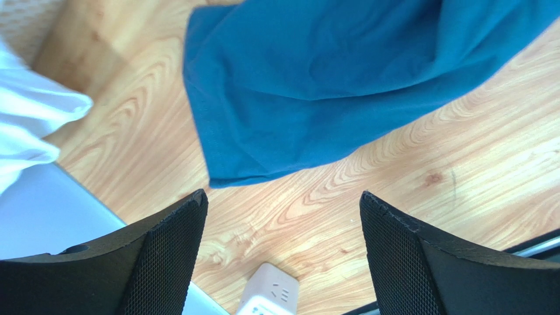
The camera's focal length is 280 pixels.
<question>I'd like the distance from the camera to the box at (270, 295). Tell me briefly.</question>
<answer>The depth of the box at (270, 295) is 32 cm.</answer>
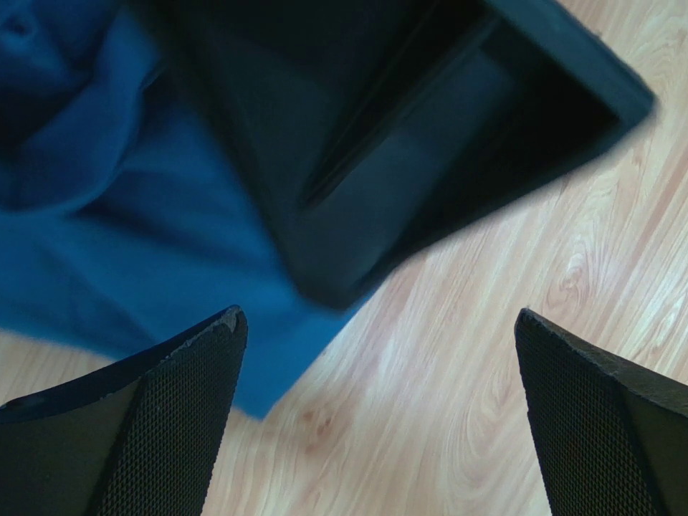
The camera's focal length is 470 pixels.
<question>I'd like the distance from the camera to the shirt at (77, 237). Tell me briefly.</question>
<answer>The depth of the shirt at (77, 237) is 19 cm.</answer>
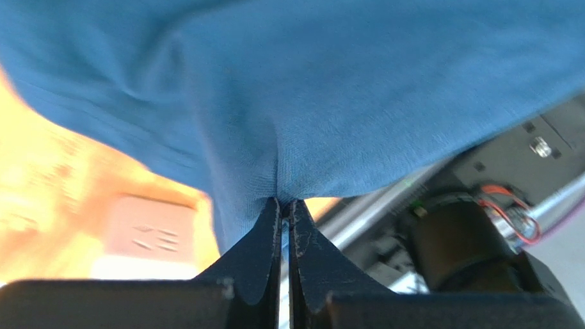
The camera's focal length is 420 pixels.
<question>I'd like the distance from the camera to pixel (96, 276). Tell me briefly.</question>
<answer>The depth of pixel (96, 276) is 23 cm.</answer>
